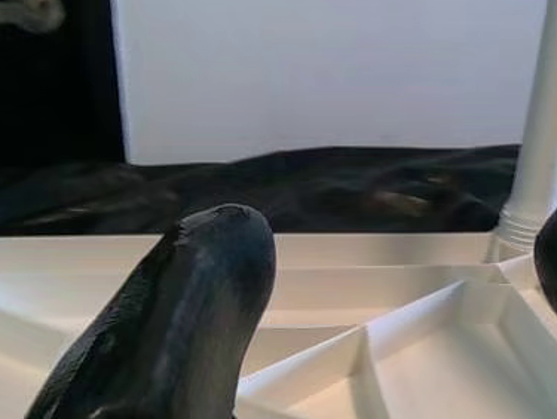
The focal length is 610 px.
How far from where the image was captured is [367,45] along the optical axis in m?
0.80

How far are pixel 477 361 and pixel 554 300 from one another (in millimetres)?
288

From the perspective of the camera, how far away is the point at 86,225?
21.33 inches

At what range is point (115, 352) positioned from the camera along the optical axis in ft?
0.21

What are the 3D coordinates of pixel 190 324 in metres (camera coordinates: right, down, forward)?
(-0.009, 0.013, 0.068)

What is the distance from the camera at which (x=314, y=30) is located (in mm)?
780

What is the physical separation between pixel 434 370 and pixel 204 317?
1.025ft

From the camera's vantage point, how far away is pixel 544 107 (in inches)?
17.19

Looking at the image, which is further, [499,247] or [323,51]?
[323,51]

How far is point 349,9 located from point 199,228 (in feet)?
2.45

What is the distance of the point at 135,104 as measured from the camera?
0.77 m

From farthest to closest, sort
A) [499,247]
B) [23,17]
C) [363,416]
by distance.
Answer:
[23,17], [499,247], [363,416]

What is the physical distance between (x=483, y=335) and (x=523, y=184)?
0.448 ft

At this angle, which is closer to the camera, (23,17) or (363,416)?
(363,416)

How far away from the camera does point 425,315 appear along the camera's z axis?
39.5cm

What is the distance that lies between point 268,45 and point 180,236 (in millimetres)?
725

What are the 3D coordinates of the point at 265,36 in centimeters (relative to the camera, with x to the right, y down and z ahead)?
(-1.6, -21.9, 77.2)

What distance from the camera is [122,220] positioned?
1.787ft

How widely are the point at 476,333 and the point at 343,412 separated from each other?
131 mm

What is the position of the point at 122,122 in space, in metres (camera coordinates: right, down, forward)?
(-0.189, -0.107, 0.774)

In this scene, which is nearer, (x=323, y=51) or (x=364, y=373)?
(x=364, y=373)

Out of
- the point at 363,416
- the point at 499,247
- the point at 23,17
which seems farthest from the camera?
the point at 23,17

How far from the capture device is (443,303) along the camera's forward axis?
1.333 ft
